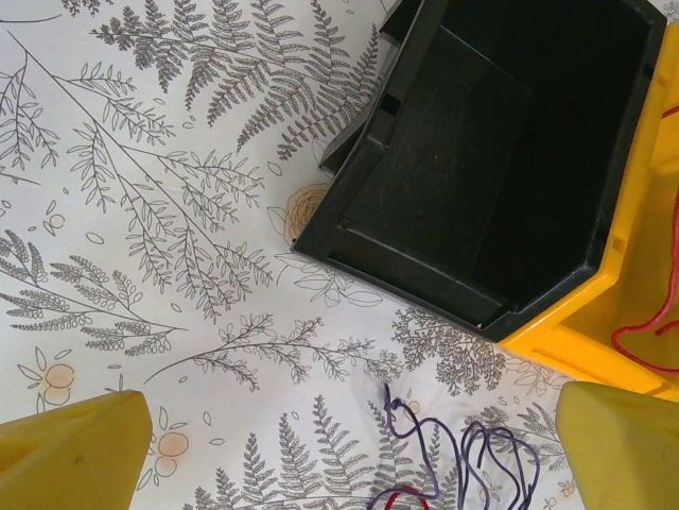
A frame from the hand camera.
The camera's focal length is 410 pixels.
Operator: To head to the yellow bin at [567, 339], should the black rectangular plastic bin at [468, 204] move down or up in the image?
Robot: down
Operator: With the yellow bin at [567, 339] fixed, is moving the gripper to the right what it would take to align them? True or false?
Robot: True.
